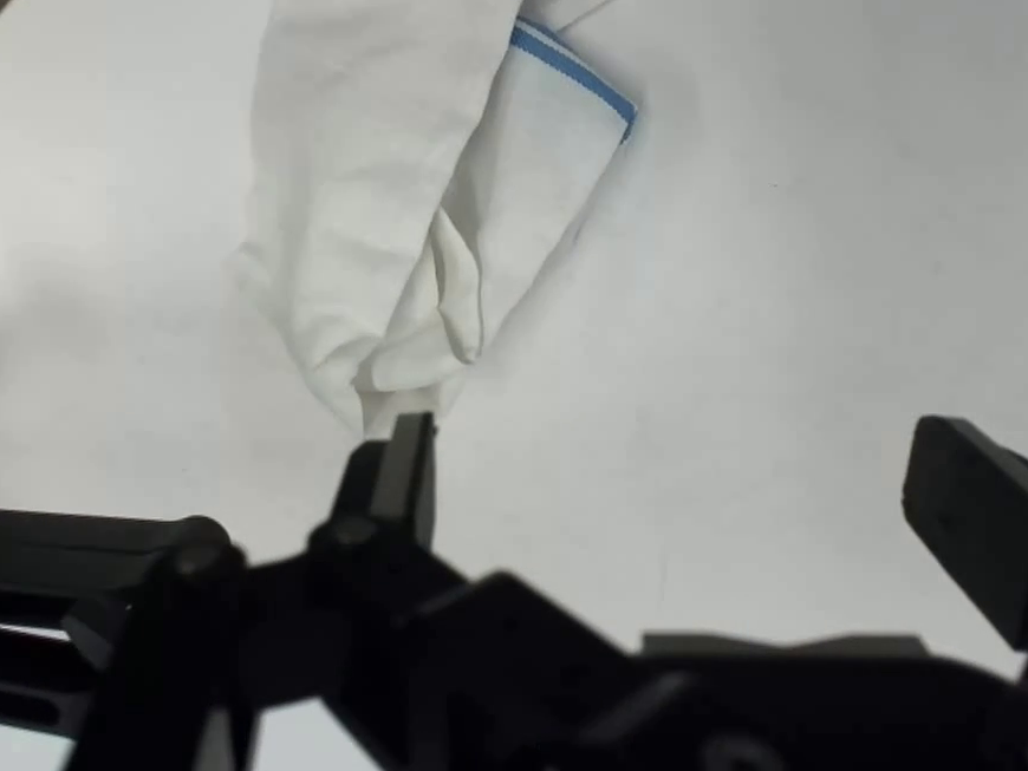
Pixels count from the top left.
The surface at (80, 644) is 236 mm above the table.
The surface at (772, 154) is 0 mm above the table.
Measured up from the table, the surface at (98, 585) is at 222 mm.
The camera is 457 mm above the table.
